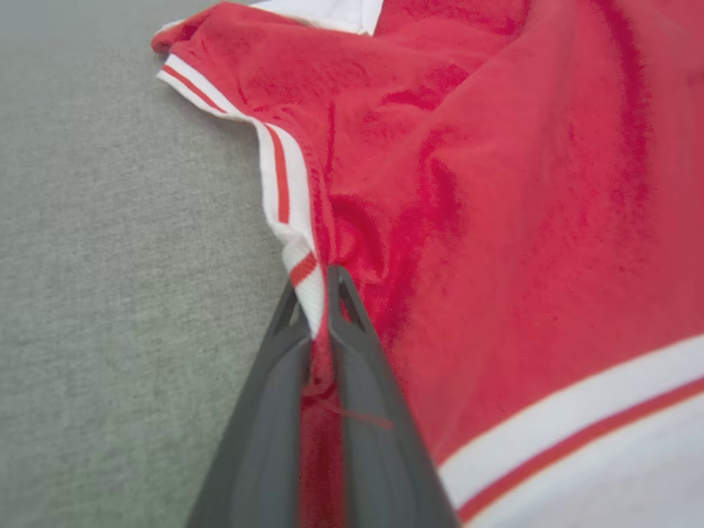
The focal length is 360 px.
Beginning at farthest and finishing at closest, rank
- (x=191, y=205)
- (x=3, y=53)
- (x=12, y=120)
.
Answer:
(x=3, y=53)
(x=12, y=120)
(x=191, y=205)

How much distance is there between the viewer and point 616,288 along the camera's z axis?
0.380 ft

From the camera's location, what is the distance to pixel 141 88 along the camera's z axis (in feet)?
0.552

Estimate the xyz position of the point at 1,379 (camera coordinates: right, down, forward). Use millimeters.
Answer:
(-97, 32, 91)

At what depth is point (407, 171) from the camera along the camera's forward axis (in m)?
0.125

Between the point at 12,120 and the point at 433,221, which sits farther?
the point at 12,120

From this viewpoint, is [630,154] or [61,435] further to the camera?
[630,154]

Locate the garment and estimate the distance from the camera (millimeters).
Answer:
(556, 184), 132 millimeters

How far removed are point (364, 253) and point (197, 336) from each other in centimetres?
5.6

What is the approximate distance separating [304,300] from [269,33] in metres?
0.137

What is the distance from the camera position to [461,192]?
0.118 m

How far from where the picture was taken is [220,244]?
0.385 feet

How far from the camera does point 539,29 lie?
167mm

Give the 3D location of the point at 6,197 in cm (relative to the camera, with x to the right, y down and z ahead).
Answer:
(-13.2, -2.5, 12.4)

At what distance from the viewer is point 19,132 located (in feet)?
0.481

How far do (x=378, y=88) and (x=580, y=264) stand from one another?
103mm

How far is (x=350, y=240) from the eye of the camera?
0.115 m

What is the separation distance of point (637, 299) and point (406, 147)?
8.8 cm
